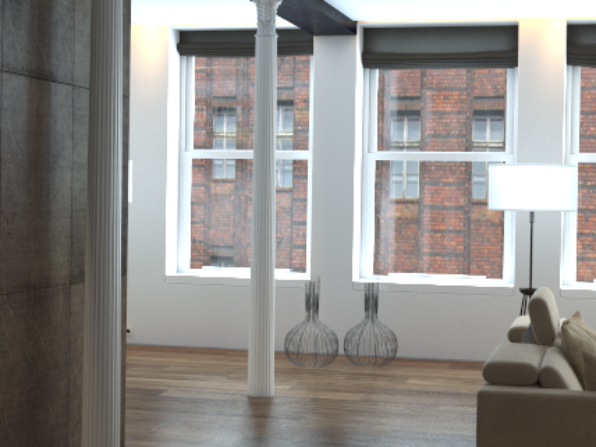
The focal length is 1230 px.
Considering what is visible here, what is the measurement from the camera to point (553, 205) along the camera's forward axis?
956 cm

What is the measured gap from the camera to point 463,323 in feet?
35.9

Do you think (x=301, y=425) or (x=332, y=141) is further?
(x=332, y=141)

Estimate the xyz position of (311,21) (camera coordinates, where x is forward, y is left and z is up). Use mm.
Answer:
(10246, -109, 1679)

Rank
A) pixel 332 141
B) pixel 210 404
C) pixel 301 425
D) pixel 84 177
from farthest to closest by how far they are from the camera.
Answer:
1. pixel 332 141
2. pixel 210 404
3. pixel 301 425
4. pixel 84 177

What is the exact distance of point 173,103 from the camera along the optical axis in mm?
11683

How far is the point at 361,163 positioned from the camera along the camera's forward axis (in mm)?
11425

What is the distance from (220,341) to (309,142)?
2.04 meters

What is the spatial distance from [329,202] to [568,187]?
241cm

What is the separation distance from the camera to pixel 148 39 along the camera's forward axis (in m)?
11.6

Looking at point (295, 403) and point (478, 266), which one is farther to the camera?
point (478, 266)

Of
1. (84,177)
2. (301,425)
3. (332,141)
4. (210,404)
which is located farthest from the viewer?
(332,141)

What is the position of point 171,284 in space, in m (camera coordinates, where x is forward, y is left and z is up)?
(11.58, 1.18, -0.57)

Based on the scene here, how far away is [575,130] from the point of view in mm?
11015

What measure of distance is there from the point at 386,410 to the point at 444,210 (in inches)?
127

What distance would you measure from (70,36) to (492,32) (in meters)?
5.75

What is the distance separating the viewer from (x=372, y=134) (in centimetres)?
1146

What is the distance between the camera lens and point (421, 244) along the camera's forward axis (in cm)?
1134

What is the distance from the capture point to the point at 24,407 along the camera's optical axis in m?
5.78

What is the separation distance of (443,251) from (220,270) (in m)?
2.14

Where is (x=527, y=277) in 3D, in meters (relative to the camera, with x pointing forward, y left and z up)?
(10.79, -2.00, -0.47)

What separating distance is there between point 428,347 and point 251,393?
8.44 ft

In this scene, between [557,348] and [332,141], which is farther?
[332,141]
